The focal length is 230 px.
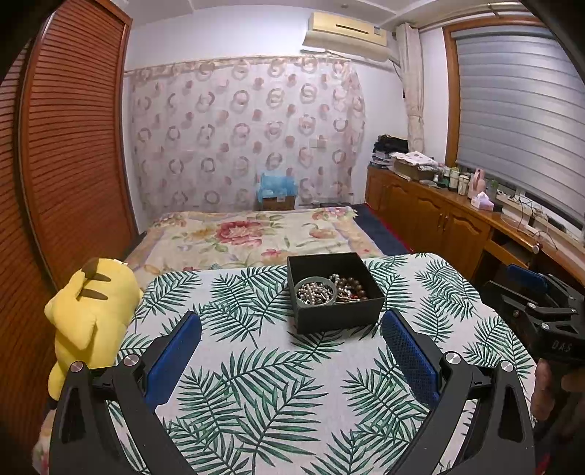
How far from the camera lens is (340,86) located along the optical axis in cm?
174.7

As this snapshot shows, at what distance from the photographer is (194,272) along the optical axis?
17.01 inches

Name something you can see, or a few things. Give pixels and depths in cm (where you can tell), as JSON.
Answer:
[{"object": "pale green bangle", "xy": [314, 290]}, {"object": "yellow plush toy", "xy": [87, 318]}, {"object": "table", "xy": [255, 383], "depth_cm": 24.0}, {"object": "black box", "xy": [334, 292], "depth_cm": 35.0}]

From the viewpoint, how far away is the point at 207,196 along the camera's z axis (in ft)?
6.72

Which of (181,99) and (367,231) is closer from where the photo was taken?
(367,231)

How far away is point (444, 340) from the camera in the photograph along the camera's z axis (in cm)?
27.8

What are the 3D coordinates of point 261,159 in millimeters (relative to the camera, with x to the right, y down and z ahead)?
(-295, -848, 2017)

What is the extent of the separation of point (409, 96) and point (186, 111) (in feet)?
7.02

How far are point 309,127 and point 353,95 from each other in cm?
58.1

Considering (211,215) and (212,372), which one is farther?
(211,215)

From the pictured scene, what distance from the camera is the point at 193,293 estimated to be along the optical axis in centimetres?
38.0

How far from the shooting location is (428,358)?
66 millimetres

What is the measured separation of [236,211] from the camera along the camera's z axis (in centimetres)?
218.5

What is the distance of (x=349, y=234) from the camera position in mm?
1254

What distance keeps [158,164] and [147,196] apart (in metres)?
0.35

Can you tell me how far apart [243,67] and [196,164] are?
104.2 centimetres

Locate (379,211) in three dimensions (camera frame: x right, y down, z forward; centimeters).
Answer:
(88.8, -37.7, 215.2)
